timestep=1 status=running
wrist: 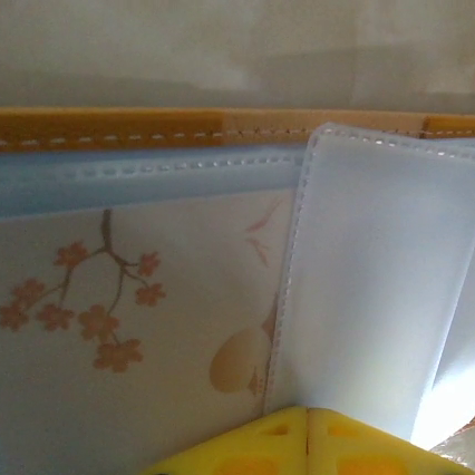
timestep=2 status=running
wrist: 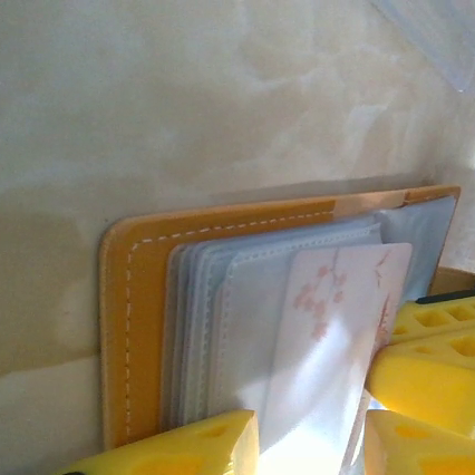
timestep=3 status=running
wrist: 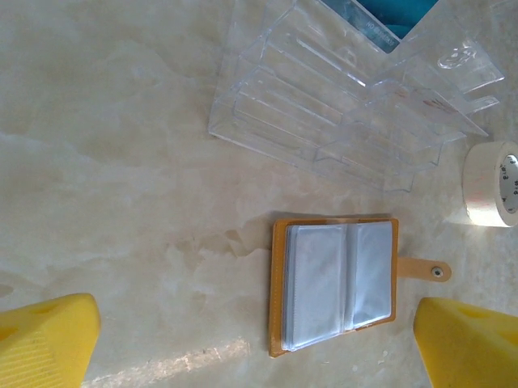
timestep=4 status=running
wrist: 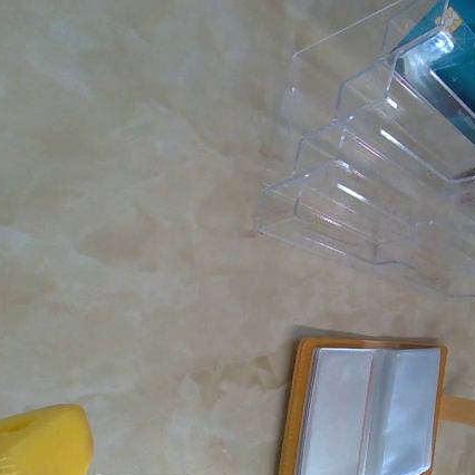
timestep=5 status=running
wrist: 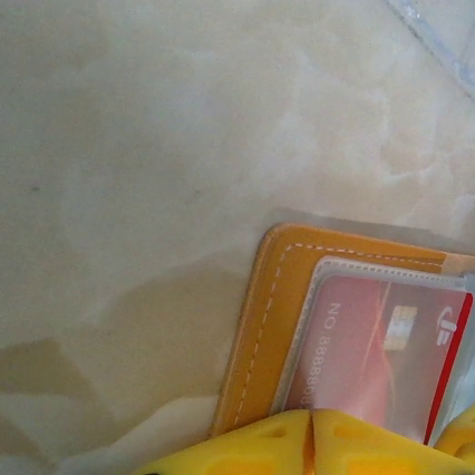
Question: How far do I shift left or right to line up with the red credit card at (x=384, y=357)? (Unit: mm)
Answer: Right: 18 mm

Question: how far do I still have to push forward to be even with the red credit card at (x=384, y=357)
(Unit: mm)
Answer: 15 mm

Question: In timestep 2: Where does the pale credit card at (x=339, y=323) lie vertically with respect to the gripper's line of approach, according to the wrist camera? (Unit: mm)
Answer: Up: 11 mm

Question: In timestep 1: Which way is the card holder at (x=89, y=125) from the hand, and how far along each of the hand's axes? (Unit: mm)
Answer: Left: 28 mm; up: 64 mm; back: 11 mm

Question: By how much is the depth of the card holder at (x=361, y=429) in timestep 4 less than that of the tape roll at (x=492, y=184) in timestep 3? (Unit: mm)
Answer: 112 mm

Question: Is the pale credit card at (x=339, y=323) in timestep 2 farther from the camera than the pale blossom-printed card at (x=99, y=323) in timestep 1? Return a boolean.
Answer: True

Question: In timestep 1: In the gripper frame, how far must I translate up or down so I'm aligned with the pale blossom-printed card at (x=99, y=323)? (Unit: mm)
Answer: Up: 39 mm

